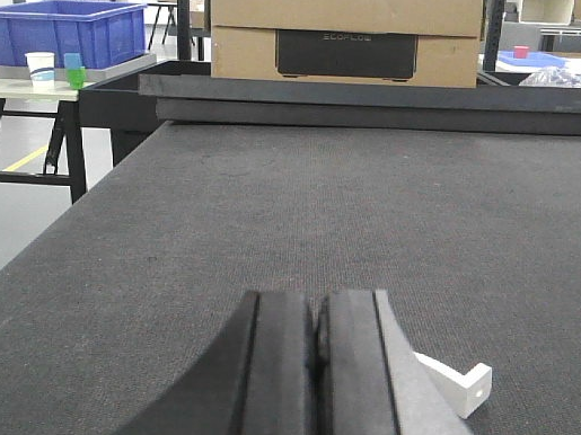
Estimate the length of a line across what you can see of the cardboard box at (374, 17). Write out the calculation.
Actual span ≈ 46.6 cm
Endpoints: (210, 11), (480, 22)
Span in the image = √((480 − 210)² + (22 − 11)²) = 270 px
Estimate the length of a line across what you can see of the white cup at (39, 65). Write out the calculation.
Actual span ≈ 9.3 cm
Endpoints: (39, 51), (41, 88)
Span in the image = √((41 − 39)² + (88 − 51)²) = 37 px
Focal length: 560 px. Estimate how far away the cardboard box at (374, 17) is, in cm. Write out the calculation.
Depth = focal length × actual span / span in the image = 560 × 46.6 / 270 = 96.7 cm
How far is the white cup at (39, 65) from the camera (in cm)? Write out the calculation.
Depth = focal length × actual span / span in the image = 560 × 9.3 / 37 = 140.8 cm
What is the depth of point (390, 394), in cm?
8.1
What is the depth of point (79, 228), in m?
0.566
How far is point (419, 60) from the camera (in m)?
0.970
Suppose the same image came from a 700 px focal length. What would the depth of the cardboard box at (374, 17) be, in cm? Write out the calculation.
Depth = focal length × actual span / span in the image = 700 × 46.6 / 270 = 120.8 cm
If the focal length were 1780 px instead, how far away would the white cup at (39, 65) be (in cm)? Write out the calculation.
Depth = focal length × actual span / span in the image = 1780 × 9.3 / 37 = 447.4 cm
